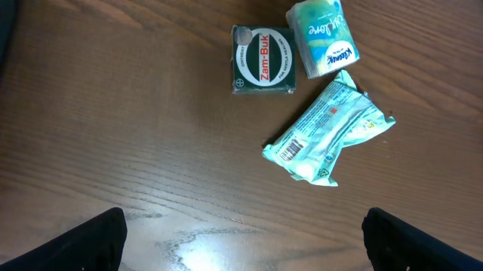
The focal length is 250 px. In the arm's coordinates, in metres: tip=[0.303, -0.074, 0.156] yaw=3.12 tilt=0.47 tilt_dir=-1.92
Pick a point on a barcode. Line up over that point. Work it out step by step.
Barcode: pixel (294, 147)
Going straight down, the gripper lands at: (216, 166)
Offset right in the image ≈ 0.076 m
Offset up in the image ≈ 0.022 m
Image right, in the arm's axes = (cos(yaw), sin(yaw)) = (cos(3.12), sin(3.12)) = (-1.000, 0.022)
Image up, in the arm's axes = (-sin(yaw), cos(yaw)) = (-0.022, -1.000)
Move = offset right × image right + offset up × image up = 0.076 × (-1.000, 0.022) + 0.022 × (-0.022, -1.000) = (-0.076, -0.020) m
Target = tip + move = (0.303, -0.074) + (-0.076, -0.020) = (0.227, -0.094) m
Length of the move = √((-0.076)² + (-0.020)²) = 0.079 m
Already lined up (within 0.02 m)? 0.079 ≥ 0.02, so no
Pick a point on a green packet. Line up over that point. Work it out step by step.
Green packet: pixel (343, 120)
Going straight down, the gripper lands at: (216, 166)
Offset right in the image ≈ 0.121 m
Offset up in the image ≈ 0.049 m
Image right, in the arm's axes = (cos(yaw), sin(yaw)) = (cos(3.12), sin(3.12)) = (-1.000, 0.022)
Image up, in the arm's axes = (-sin(yaw), cos(yaw)) = (-0.022, -1.000)
Move = offset right × image right + offset up × image up = 0.121 × (-1.000, 0.022) + 0.049 × (-0.022, -1.000) = (-0.122, -0.046) m
Target = tip + move = (0.303, -0.074) + (-0.122, -0.046) = (0.181, -0.120) m
Length of the move = √((-0.122)² + (-0.046)²) = 0.130 m
Already lined up (within 0.02 m)? 0.130 ≥ 0.02, so no
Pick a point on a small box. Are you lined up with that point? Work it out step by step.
Small box: pixel (264, 44)
Going straight down, the gripper lands at: (216, 166)
Offset right in the image ≈ 0.043 m
Offset up in the image ≈ 0.121 m
Image right, in the arm's axes = (cos(yaw), sin(yaw)) = (cos(3.12), sin(3.12)) = (-1.000, 0.022)
Image up, in the arm's axes = (-sin(yaw), cos(yaw)) = (-0.022, -1.000)
Move = offset right × image right + offset up × image up = 0.043 × (-1.000, 0.022) + 0.121 × (-0.022, -1.000) = (-0.046, -0.120) m
Target = tip + move = (0.303, -0.074) + (-0.046, -0.120) = (0.257, -0.194) m
Length of the move = √((-0.046)² + (-0.120)²) = 0.129 m
Lined up (within 0.02 m)? 0.129 ≥ 0.02, so no
